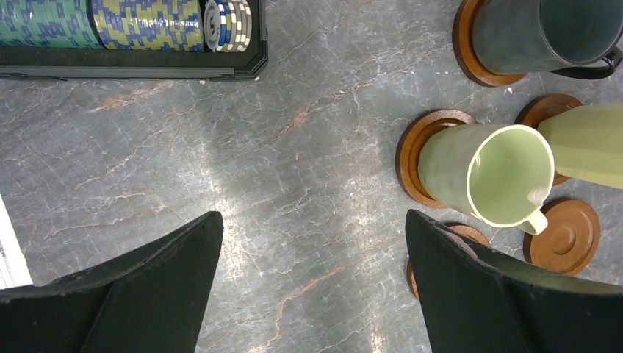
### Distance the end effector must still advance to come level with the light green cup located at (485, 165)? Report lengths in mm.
Approx. 141 mm.

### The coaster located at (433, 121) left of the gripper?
Nope.

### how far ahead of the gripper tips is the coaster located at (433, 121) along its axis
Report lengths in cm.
Approx. 17.7 cm.

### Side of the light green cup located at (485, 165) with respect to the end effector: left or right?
Right.

